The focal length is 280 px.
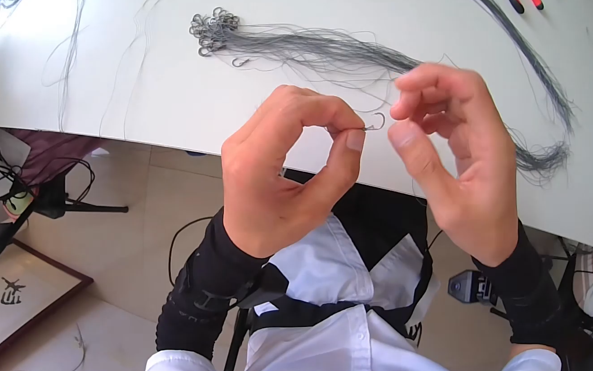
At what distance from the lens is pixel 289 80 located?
23.5 centimetres

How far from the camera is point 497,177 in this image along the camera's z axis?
0.125 metres

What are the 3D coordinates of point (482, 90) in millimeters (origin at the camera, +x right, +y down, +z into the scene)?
(98, -50, 114)

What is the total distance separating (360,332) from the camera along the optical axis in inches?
12.89

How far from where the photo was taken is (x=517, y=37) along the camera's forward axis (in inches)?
9.11

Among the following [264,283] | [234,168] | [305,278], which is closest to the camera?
[234,168]

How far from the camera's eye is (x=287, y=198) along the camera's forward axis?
162 millimetres

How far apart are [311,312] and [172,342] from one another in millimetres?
209

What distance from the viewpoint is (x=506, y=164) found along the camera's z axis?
0.409ft

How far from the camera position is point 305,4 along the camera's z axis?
0.237 meters

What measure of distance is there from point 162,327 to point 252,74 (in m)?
0.296

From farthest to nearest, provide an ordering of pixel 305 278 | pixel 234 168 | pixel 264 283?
1. pixel 305 278
2. pixel 264 283
3. pixel 234 168

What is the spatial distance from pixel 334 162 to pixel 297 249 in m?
0.310

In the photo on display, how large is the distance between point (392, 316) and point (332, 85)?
0.356 metres

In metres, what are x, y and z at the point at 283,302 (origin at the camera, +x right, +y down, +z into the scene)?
(-0.019, 0.185, 0.408)

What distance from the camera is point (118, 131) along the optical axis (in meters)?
0.251

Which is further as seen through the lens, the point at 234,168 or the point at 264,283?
the point at 264,283

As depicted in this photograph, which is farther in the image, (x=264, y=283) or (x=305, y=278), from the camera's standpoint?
(x=305, y=278)

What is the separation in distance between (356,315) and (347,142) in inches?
10.77

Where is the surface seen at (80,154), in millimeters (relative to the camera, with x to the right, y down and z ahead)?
(-656, -107, 648)

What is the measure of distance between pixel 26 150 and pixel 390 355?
0.930m

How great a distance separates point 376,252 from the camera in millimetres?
432
